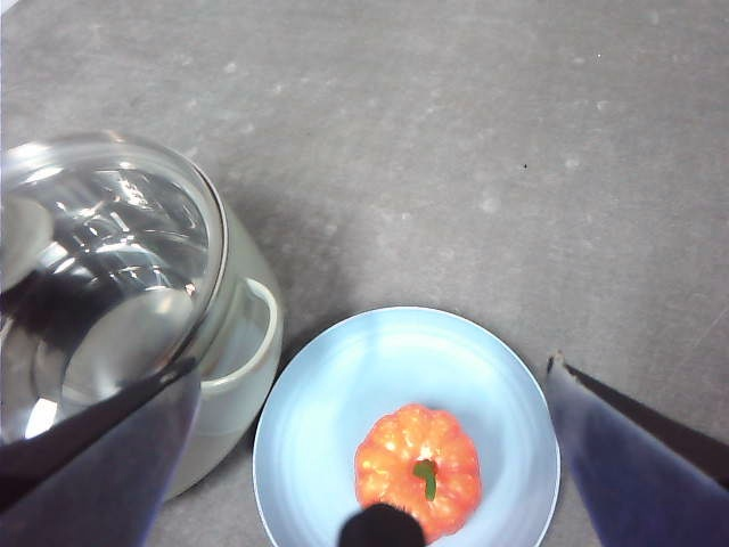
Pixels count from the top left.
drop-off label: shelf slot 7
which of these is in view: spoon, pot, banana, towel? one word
pot

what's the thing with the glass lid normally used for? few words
cooking food

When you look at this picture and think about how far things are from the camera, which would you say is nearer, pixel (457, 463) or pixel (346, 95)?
pixel (457, 463)

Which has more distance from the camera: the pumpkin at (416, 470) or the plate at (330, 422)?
plate

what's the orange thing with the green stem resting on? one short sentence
It is resting on a light blue plate.

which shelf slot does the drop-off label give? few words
slot 7

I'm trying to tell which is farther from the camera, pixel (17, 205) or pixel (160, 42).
pixel (160, 42)

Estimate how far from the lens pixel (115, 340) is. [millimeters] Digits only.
408

